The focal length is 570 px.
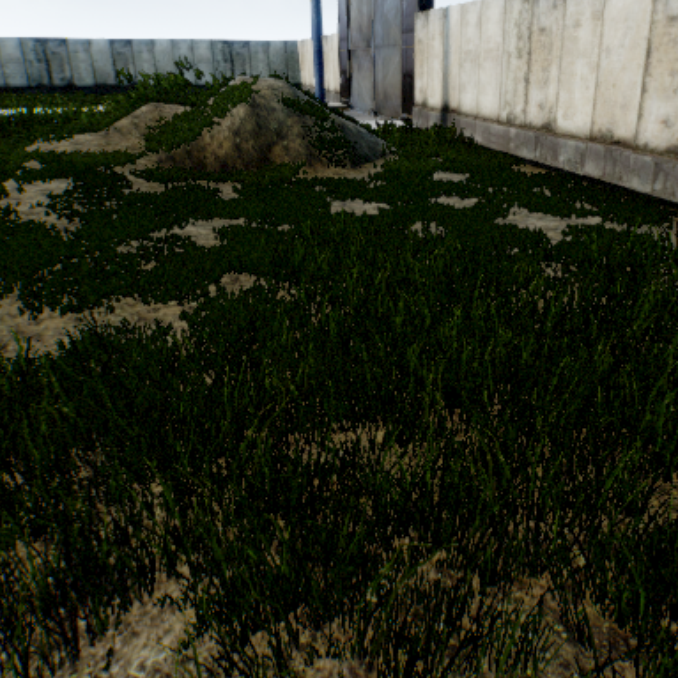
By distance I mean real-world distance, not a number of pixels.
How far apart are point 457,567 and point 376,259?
159 inches

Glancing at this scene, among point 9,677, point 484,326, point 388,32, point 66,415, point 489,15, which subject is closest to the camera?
point 9,677

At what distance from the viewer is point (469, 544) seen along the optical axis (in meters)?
3.02

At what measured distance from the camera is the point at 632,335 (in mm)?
4384

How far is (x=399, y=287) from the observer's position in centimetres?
548

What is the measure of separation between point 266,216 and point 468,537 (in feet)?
21.8

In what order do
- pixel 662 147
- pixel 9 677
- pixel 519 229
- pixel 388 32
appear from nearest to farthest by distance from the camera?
pixel 9 677 → pixel 519 229 → pixel 662 147 → pixel 388 32

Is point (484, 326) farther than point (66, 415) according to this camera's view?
Yes

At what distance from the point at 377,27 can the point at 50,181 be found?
17.0m

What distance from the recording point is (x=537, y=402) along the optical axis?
394 cm

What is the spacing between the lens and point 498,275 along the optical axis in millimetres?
5836

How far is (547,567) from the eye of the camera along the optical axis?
8.80 feet

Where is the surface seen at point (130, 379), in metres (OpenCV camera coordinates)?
(-1.44, 0.25, 4.23)

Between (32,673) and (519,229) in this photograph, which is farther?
(519,229)

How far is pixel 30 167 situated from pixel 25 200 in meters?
1.97

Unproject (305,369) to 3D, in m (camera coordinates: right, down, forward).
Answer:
(-0.23, 0.20, 4.36)

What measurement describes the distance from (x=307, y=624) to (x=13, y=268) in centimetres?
535

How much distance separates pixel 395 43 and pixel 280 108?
10.3 meters

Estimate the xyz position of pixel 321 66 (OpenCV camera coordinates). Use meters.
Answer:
(-0.52, -7.99, 15.77)

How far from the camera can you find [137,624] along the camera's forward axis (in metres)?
2.80

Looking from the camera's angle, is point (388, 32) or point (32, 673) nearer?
point (32, 673)

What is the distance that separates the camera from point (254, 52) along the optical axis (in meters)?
37.1

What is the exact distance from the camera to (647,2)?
8.11 metres
